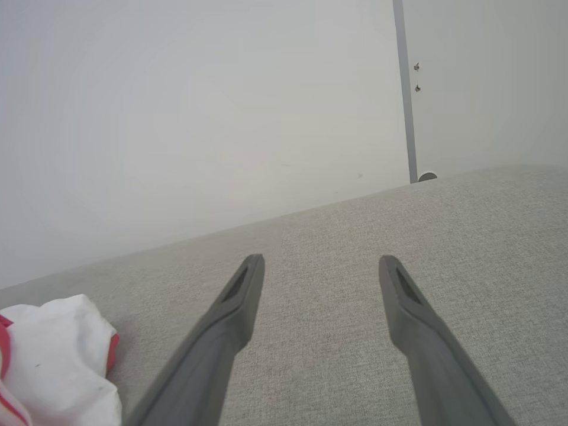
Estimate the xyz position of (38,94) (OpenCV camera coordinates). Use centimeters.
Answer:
(-41.3, -19.9, 52.1)

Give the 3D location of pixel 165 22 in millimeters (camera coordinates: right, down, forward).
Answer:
(-184, -298, 469)

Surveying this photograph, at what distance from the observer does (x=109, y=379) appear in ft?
0.788

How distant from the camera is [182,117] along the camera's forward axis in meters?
0.538

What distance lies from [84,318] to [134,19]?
0.451m

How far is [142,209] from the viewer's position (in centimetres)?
62.6

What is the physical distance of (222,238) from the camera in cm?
40.1

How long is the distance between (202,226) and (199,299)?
36.9 cm

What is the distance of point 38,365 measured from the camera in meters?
0.209

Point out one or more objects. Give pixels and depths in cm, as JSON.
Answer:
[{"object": "dark vertical strip", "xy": [406, 89], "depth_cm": 51.0}]

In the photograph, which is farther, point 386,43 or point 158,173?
point 158,173

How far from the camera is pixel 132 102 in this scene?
1.726 feet

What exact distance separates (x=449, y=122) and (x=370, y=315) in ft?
1.644

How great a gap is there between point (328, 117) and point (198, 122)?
0.235 metres

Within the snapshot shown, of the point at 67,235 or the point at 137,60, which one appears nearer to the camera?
the point at 137,60

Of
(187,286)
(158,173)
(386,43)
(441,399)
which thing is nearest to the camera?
(441,399)

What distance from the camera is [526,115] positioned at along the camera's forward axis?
0.523m

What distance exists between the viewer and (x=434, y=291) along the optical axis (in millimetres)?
212
